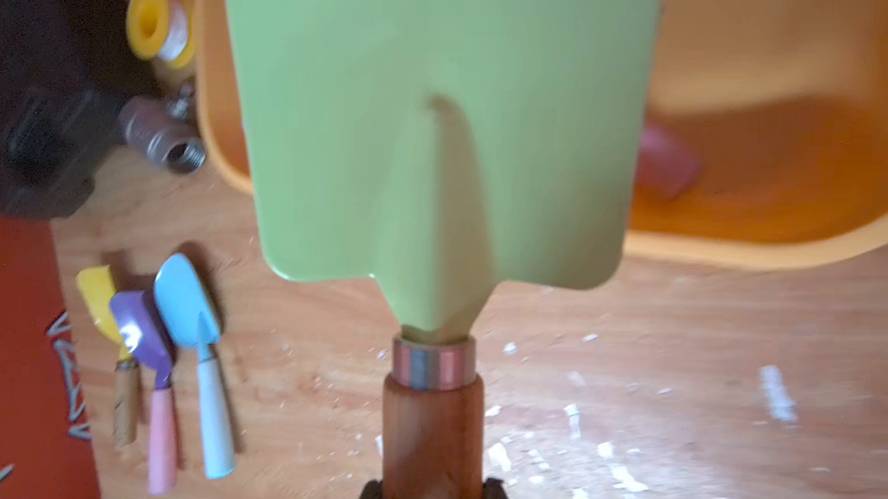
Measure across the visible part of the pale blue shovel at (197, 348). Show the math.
Physical size ≈ 20.2 cm
Endpoints: (171, 257), (232, 470)
Size in pixels = √((232 - 171)² + (470 - 257)²) = 222 px
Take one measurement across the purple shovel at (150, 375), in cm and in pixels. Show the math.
Physical size ≈ 20.3 cm
Endpoints: (133, 291), (174, 485)
Size in pixels = √((174 - 133)² + (485 - 291)²) = 198 px
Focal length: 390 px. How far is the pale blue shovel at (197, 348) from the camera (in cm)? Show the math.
Depth = focal length × physical size / size in pixels = 390 × 20.2 / 222 = 35.5 cm
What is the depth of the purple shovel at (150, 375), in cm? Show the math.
Depth = focal length × physical size / size in pixels = 390 × 20.3 / 198 = 40.0 cm
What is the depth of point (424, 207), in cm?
7.2
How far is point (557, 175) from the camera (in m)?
0.071
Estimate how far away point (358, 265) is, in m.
0.078
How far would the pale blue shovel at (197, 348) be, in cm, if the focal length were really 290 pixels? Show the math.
Depth = focal length × physical size / size in pixels = 290 × 20.2 / 222 = 26.4 cm
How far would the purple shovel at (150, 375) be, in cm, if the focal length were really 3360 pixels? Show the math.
Depth = focal length × physical size / size in pixels = 3360 × 20.3 / 198 = 344.5 cm
